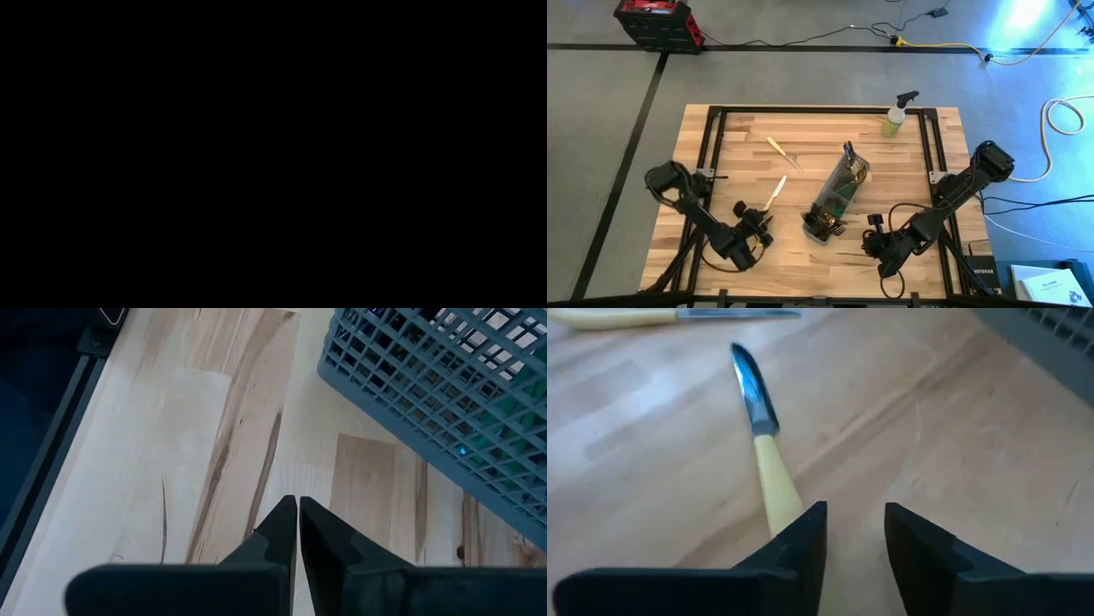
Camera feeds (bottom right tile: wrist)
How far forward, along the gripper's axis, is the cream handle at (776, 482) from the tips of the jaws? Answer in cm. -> 2.8cm
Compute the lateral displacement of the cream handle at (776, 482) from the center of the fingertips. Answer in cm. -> Left by 3.3cm
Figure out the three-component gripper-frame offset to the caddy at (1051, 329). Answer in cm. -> Right by 13.6cm, up by 7.7cm and forward by 9.8cm
